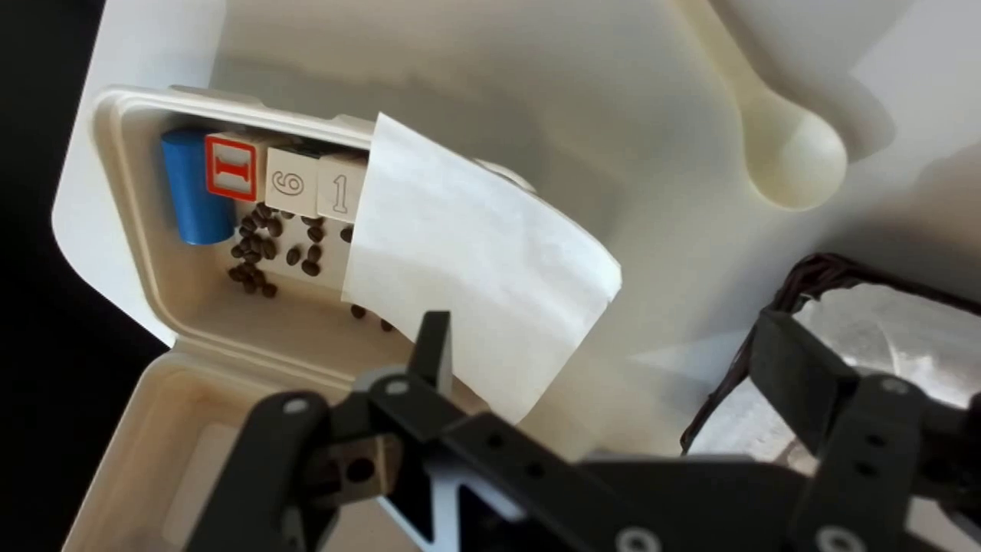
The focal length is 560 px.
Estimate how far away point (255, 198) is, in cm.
29.2
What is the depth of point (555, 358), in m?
0.271
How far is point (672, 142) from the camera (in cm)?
25.2
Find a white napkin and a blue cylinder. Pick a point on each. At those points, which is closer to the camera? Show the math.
White napkin: pixel (468, 250), depth ~ 26.2 cm
Blue cylinder: pixel (205, 209), depth ~ 32.1 cm
Compare the depths: 26.2 < 32.1
Closer to the camera: white napkin
